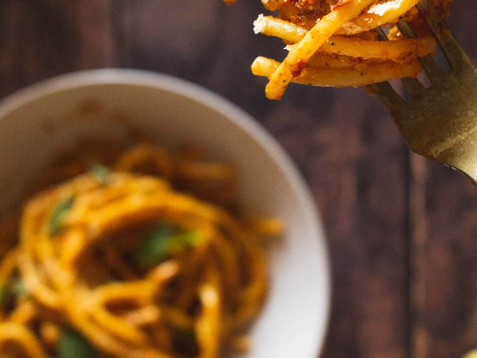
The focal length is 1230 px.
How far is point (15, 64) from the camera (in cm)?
54.1
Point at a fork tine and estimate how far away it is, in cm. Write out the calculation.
Location: (442, 35)
Edge pixels: (421, 1), (461, 62)
Apparent size = √((461 - 421)² + (62 - 1)²) = 73 px
Real size ≈ 2.2 cm
Depth = focal length × real size / apparent size = 1230 × 2.2 / 73 = 37.1 cm
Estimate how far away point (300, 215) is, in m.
0.496
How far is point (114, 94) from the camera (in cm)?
50.1
